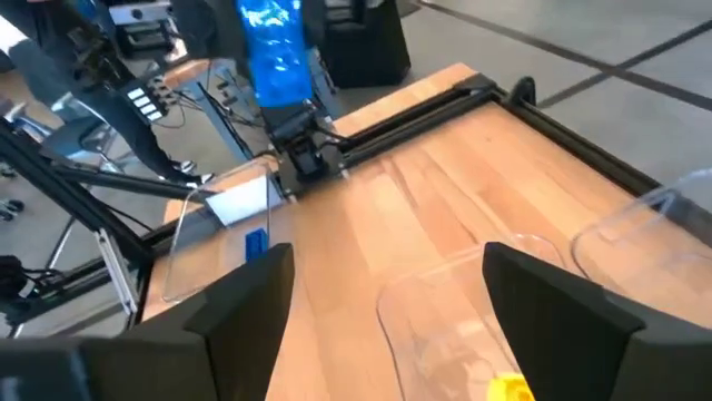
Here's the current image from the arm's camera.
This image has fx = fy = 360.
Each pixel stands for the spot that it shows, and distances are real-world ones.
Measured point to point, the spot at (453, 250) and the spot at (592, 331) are 41.9 cm apart.
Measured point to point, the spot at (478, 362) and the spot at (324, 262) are 25.1 cm apart.
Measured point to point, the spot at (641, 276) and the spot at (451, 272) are 19.4 cm apart.
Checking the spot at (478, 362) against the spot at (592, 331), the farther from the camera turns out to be the spot at (478, 362).
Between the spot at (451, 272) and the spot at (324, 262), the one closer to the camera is the spot at (451, 272).
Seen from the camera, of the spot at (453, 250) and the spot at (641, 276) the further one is the spot at (453, 250).
